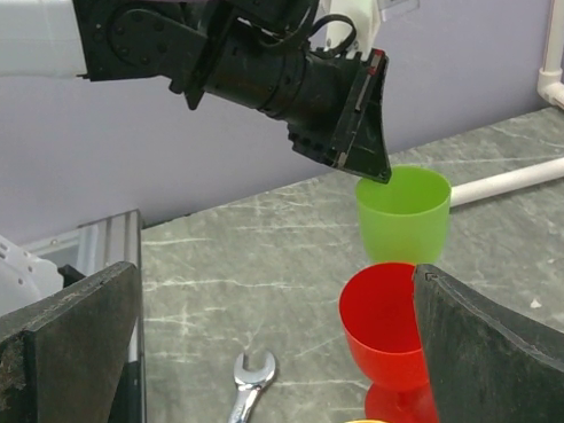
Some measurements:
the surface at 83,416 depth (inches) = 4.5
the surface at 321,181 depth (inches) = 29.8
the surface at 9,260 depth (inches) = 16.7
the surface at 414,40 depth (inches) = 28.0
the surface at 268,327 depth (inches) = 22.8
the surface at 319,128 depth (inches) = 15.7
